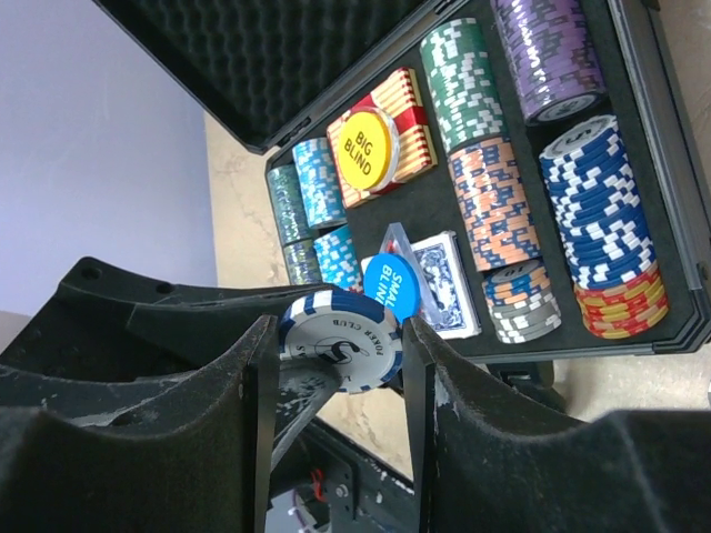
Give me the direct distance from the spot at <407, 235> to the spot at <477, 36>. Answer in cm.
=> Roughly 12.8cm in a straight line.
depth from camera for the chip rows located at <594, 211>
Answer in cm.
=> It's about 22.1cm away.
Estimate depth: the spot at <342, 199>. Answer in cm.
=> Somewhere near 38.4cm.
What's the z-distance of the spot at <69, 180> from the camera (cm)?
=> Depth: 63.6cm.
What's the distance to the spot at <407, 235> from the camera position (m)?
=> Close to 0.331m.
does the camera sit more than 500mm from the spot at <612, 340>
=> No.
